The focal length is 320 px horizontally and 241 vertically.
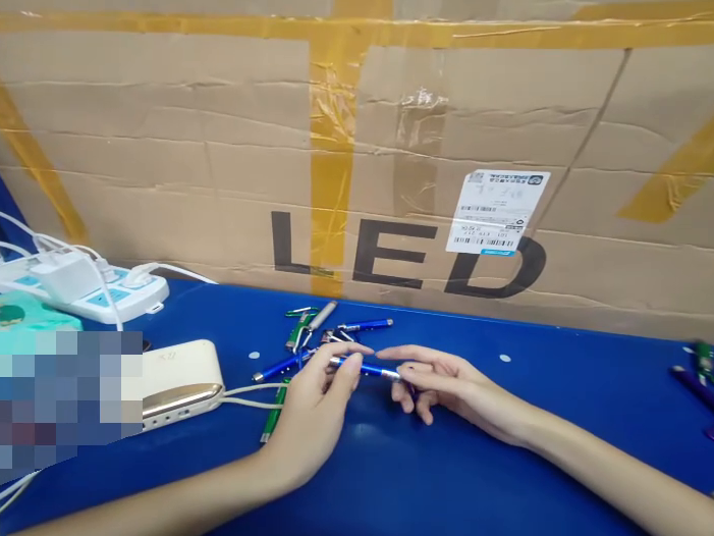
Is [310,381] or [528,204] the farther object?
[528,204]

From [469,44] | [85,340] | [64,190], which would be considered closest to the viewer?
[469,44]

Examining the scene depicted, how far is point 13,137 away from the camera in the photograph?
0.338m

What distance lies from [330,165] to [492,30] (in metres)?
0.195

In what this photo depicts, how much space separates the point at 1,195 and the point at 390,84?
533 millimetres

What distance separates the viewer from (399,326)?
1.372ft

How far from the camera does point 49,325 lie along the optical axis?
326 millimetres

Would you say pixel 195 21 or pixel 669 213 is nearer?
pixel 195 21

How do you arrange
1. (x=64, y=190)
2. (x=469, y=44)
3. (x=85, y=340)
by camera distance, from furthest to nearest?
1. (x=64, y=190)
2. (x=85, y=340)
3. (x=469, y=44)

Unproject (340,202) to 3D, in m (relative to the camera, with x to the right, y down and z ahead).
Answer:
(-0.019, -0.100, 0.360)

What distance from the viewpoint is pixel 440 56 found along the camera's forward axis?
9.71 inches

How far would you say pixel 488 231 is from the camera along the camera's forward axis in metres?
0.364

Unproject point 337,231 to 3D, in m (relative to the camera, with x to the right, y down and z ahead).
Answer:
(-0.025, -0.060, 0.392)

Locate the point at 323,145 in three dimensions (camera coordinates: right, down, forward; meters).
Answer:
(-0.034, -0.166, 0.310)

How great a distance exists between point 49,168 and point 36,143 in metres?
0.042

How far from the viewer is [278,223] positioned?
1.298 feet

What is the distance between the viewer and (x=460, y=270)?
41.0 centimetres

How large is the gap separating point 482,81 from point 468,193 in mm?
130

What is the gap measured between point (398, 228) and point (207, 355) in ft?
0.877

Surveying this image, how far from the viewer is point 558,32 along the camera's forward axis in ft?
0.744

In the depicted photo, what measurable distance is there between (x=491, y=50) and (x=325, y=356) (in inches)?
14.25

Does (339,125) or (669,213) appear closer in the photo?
(339,125)

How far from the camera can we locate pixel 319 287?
464 mm
